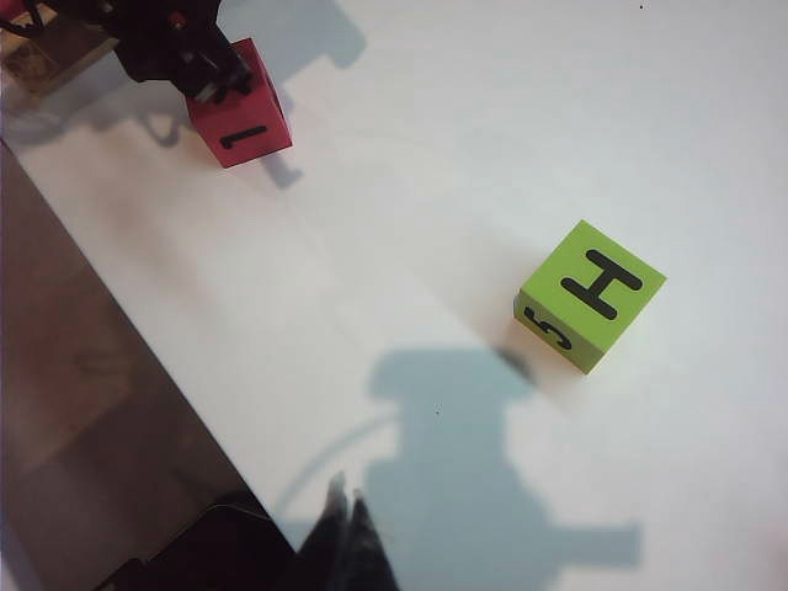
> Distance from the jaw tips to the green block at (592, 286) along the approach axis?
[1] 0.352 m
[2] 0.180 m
[2] 0.180 m
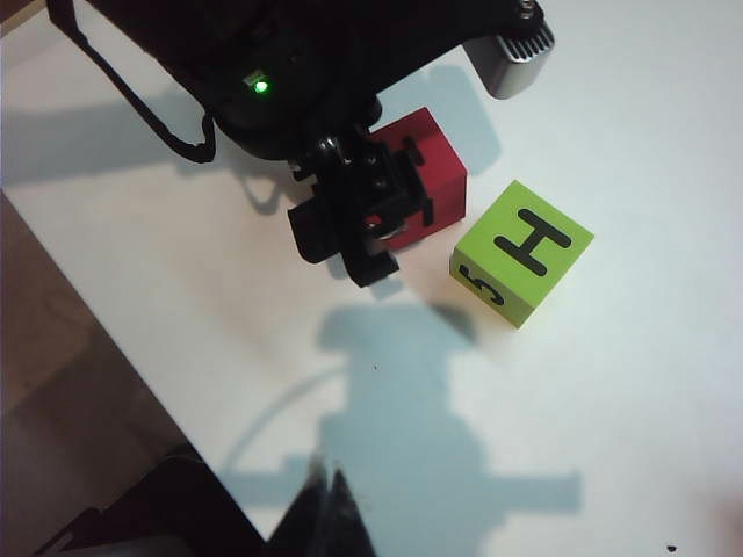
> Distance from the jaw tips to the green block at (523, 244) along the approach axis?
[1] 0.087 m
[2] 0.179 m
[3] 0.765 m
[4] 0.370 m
[2] 0.179 m
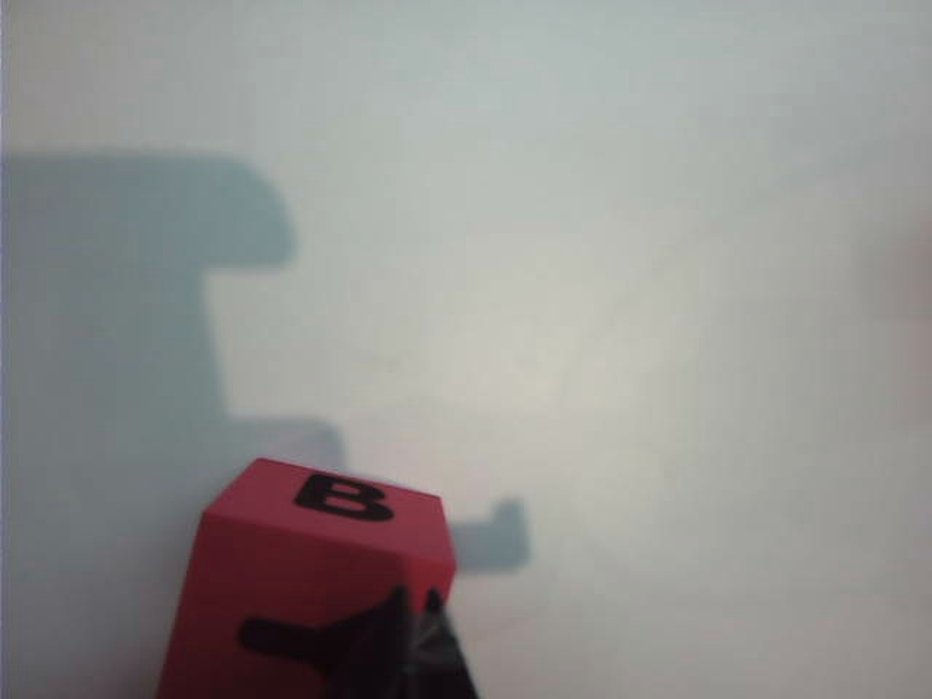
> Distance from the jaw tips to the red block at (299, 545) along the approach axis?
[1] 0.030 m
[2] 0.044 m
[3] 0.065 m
[1] 0.030 m
